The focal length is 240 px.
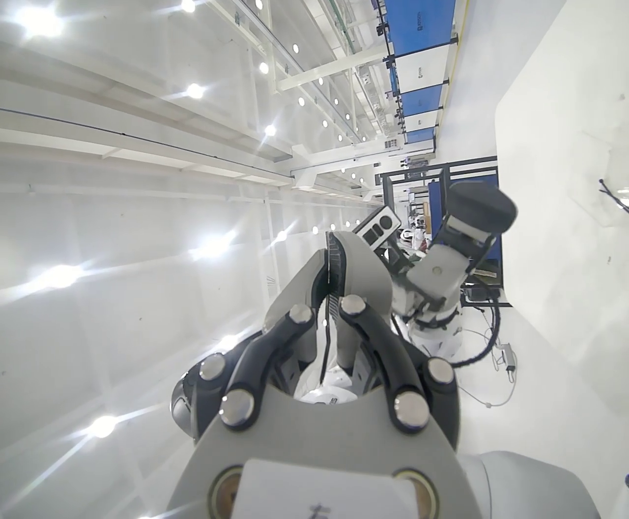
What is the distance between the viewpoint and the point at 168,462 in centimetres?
297.2

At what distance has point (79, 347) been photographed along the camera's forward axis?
7.513ft

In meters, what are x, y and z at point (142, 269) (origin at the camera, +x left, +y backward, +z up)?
(2.169, -2.827, -0.255)

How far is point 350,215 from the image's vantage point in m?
6.571

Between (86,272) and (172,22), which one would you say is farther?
(172,22)

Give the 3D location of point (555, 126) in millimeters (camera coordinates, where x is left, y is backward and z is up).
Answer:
(-436, -406, 226)

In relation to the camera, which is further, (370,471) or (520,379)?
(520,379)

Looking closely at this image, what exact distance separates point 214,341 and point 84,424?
172.2 centimetres

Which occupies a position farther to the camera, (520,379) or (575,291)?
(520,379)

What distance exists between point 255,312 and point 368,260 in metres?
4.523

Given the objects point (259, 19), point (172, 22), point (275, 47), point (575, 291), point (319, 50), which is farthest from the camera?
point (319, 50)

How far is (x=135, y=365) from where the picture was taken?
2.742 meters

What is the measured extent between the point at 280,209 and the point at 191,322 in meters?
2.649

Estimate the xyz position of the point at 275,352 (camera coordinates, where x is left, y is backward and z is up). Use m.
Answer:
(0.013, -0.075, -0.033)

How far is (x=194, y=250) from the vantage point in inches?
133.24

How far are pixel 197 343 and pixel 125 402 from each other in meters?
1.048

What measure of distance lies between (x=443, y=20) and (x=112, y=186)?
444.0 cm

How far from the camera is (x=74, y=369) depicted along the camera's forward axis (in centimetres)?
224.5

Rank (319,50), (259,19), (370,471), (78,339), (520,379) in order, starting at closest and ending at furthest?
(370,471) → (520,379) → (78,339) → (259,19) → (319,50)

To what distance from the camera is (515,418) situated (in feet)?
6.819

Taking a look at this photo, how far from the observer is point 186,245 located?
330.8 cm

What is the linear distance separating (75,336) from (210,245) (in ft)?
6.118

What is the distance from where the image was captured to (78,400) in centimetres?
224.5
